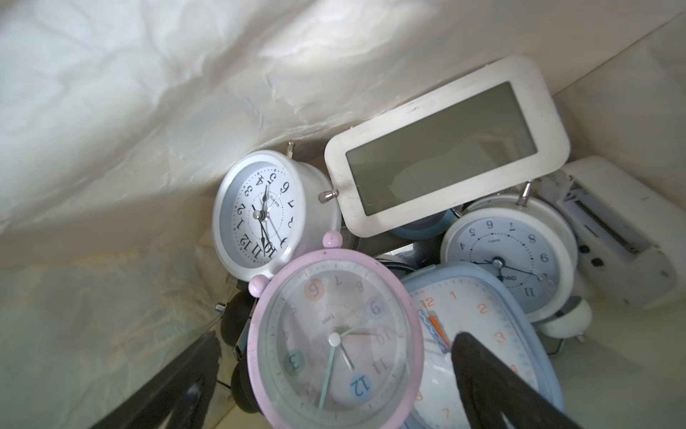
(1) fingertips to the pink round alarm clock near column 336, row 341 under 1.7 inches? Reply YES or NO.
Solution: YES
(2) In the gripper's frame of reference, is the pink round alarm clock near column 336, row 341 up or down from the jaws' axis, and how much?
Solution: down 1.0 inches
